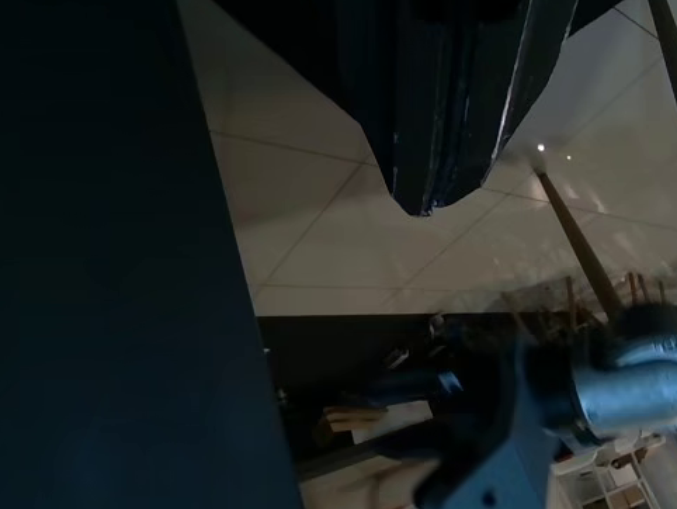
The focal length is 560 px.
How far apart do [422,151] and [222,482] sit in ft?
0.844

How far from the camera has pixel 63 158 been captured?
0.352m

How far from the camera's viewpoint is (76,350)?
0.959 feet

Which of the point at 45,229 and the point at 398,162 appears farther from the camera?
the point at 45,229

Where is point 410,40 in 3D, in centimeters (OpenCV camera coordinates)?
(0.9, -2.6, 6.9)

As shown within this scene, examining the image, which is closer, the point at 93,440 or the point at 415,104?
the point at 415,104

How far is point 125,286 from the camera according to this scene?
1.068ft

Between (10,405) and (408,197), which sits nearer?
(408,197)

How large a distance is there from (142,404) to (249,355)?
68mm

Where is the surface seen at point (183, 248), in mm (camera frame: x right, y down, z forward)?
(-97, -4, 358)

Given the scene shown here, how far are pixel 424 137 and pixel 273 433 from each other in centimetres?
26.8

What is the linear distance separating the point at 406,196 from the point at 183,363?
0.251m

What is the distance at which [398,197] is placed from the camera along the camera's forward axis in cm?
9.9

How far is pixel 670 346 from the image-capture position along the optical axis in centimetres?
26.1

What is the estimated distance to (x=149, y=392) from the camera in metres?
0.298

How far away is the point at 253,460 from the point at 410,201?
0.808 feet

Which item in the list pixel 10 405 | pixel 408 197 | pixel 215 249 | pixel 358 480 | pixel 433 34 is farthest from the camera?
pixel 358 480

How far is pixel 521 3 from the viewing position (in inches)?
2.57

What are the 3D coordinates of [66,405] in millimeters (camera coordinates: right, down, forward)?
(-133, 74, 276)

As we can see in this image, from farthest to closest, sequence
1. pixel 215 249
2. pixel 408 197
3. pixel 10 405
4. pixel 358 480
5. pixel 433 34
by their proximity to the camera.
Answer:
pixel 358 480, pixel 215 249, pixel 10 405, pixel 408 197, pixel 433 34

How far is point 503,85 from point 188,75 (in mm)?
415

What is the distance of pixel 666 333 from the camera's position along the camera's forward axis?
0.862 feet

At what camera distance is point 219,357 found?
32.8 centimetres
